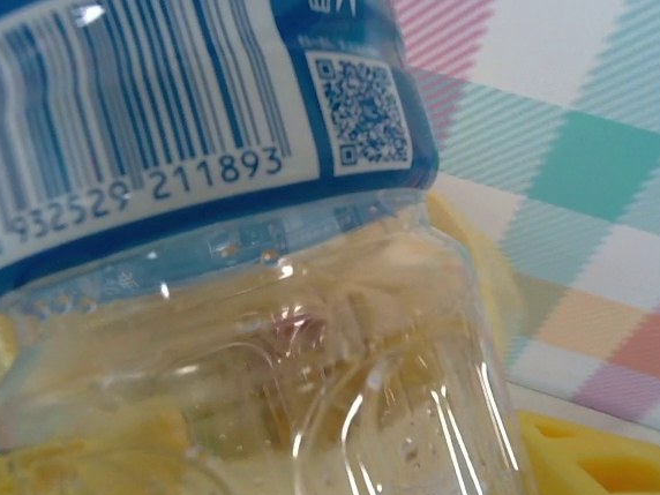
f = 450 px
The depth of pixel 504,127 is 388 millimeters.
From the viewpoint of this photo, pixel 510,120 is 383 millimeters away.
From the viewpoint of this photo, pixel 584,283 is 461 millimeters away.
The distance from pixel 653,148 to pixel 439,110 is 177 millimeters.
The camera's distance to pixel 456,167 comes out to 422 millimeters.
